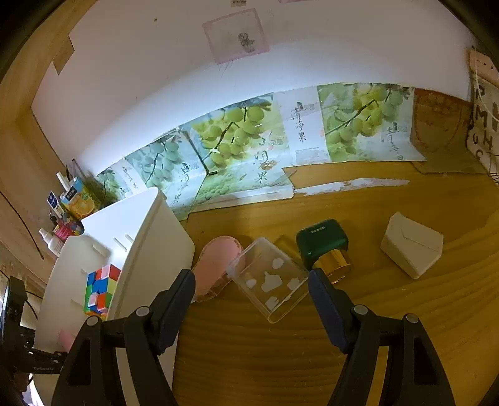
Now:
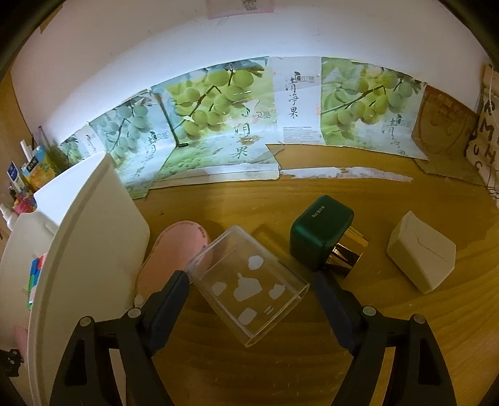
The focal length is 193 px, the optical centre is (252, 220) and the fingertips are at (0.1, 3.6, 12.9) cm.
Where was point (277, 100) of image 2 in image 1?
[286, 128]
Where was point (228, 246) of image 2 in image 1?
[256, 252]
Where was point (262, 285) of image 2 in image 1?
[283, 279]
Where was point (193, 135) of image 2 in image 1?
[220, 164]
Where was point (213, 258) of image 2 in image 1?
[246, 262]
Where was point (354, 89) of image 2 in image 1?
[350, 108]
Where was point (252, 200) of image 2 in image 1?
[273, 217]
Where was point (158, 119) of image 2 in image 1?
[188, 153]
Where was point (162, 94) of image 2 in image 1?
[189, 131]
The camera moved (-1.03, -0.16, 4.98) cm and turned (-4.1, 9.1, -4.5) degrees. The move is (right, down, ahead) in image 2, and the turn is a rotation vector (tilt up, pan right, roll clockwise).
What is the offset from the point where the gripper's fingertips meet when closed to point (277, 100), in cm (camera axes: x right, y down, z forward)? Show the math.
Match in image 1: (286, 128)
Lens distortion: too large to triangulate
Estimated depth ≈ 20.9 cm
Right of the camera ≈ 3.1 cm
Down from the camera ≈ -15.2 cm
Offset = (right, down, depth) - fingertips = (3.1, -15.2, 20.9) - (0.1, 3.6, 12.9) = (3.0, -18.8, 8.0) cm
Between the fingers? no
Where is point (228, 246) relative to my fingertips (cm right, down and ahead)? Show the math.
Match in image 1: (256, 252)
Lens distortion: small
With the camera's turn undone = (256, 252) rotated by (4.1, -9.1, 4.5) degrees = (223, 237)
Parallax in y = 237 - 246 = -9 px, too small to triangulate
Estimated depth ≈ 14.0 cm
Right of the camera = (x - centre x) * depth / focal length = (228 - 252) * 14.0 / 193 = -1.7 cm
Down from the camera = (y - centre y) * depth / focal length = (246 - 220) * 14.0 / 193 = 1.9 cm
Offset = (right, down, depth) - fingertips = (-1.7, 1.9, 14.0) - (0.1, 3.6, 12.9) = (-1.8, -1.7, 1.1) cm
Between the fingers? no
